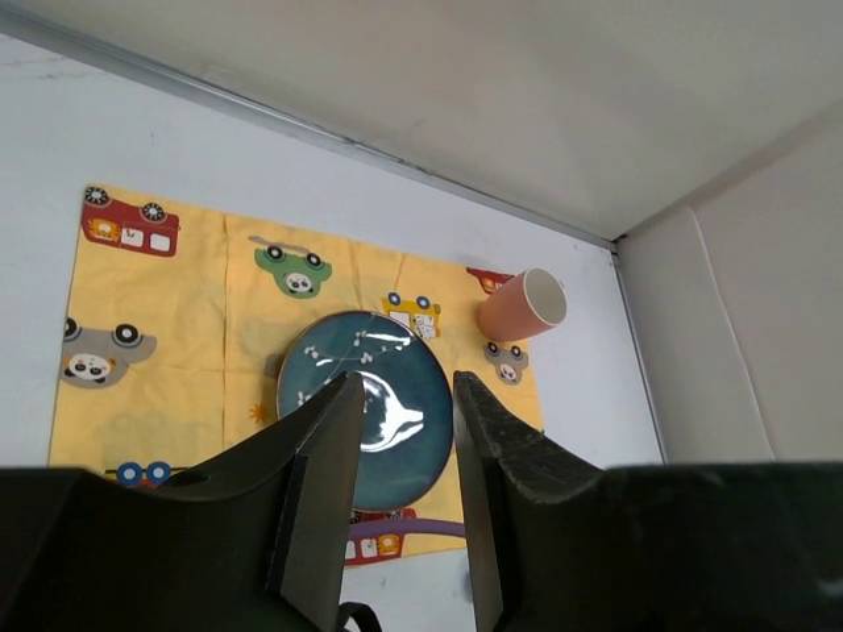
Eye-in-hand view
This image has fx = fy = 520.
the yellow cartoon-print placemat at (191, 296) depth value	19.4 in.
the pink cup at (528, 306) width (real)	3.0 in.
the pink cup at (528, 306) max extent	4.8 in.
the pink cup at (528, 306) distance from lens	25.0 in.
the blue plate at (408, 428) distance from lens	22.5 in.
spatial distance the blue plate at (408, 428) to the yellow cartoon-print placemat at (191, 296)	10.3 in.
